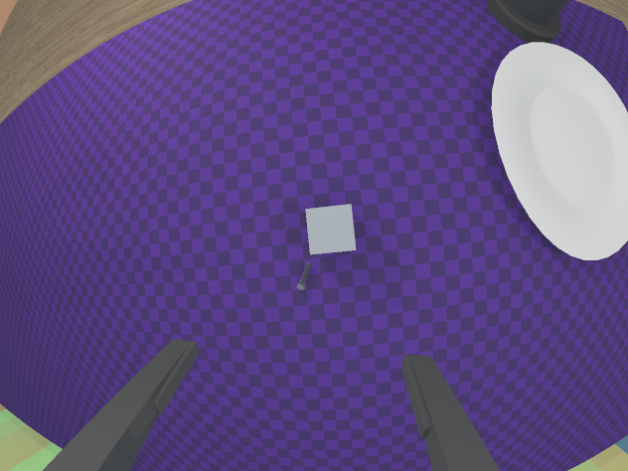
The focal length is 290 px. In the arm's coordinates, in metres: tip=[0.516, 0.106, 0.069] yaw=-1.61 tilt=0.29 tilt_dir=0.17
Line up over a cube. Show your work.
Cube: at (330, 229)
Spot straight below the gripper: (328, 288)
Offset right in the picture ≈ 0.002 m
Offset up in the picture ≈ 0.045 m
Picture right, in the arm's axes = (cos(yaw), sin(yaw)) = (cos(-1.61), sin(-1.61)) = (-0.039, -0.999)
Picture up, in the arm's axes = (-sin(yaw), cos(yaw)) = (0.999, -0.039)
Move = offset right × picture right + offset up × picture up = 0.002 × (-0.039, -0.999) + 0.045 × (0.999, -0.039) = (0.045, -0.004) m
Target = tip + move = (0.516, 0.106) + (0.045, -0.004) = (0.561, 0.102) m
Length of the move = √(0.045² + (-0.004)²) = 0.045 m
Lined up to begin with (within 0.02 m)? 0.045 ≥ 0.02, so no
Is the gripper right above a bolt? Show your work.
Bolt: at (304, 276)
Spot straight below the gripper: (328, 288)
Offset right in the picture ≈ -0.018 m
Offset up in the picture ≈ 0.009 m
Picture right, in the arm's axes = (cos(yaw), sin(yaw)) = (cos(-1.61), sin(-1.61)) = (-0.039, -0.999)
Picture up, in the arm's axes = (-sin(yaw), cos(yaw)) = (0.999, -0.039)
Move = offset right × picture right + offset up × picture up = -0.018 × (-0.039, -0.999) + 0.009 × (0.999, -0.039) = (0.010, 0.018) m
Target = tip + move = (0.516, 0.106) + (0.010, 0.018) = (0.526, 0.124) m
Length of the move = √(0.010² + 0.018²) = 0.021 m
Lined up (within 0.02 m)? 0.021 ≥ 0.02, so no
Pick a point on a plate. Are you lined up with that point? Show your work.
Plate: at (568, 149)
Spot straight below the gripper: (328, 288)
Offset right in the picture ≈ 0.223 m
Offset up in the picture ≈ 0.130 m
Picture right, in the arm's axes = (cos(yaw), sin(yaw)) = (cos(-1.61), sin(-1.61)) = (-0.039, -0.999)
Picture up, in the arm's axes = (-sin(yaw), cos(yaw)) = (0.999, -0.039)
Move = offset right × picture right + offset up × picture up = 0.223 × (-0.039, -0.999) + 0.130 × (0.999, -0.039) = (0.121, -0.228) m
Target = tip + move = (0.516, 0.106) + (0.121, -0.228) = (0.637, -0.122) m
Length of the move = √(0.121² + (-0.228)²) = 0.258 m
Lined up (within 0.02 m)? 0.258 ≥ 0.02, so no
